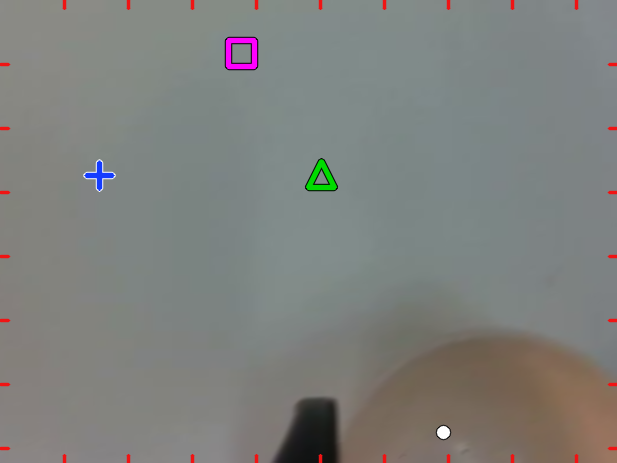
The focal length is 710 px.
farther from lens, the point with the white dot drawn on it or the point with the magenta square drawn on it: the point with the magenta square drawn on it
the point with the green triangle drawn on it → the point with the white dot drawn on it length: 139 millimeters
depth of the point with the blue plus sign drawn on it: 346 millimeters
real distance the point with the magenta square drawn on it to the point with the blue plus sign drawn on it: 100 millimeters
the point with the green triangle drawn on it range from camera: 369 millimeters
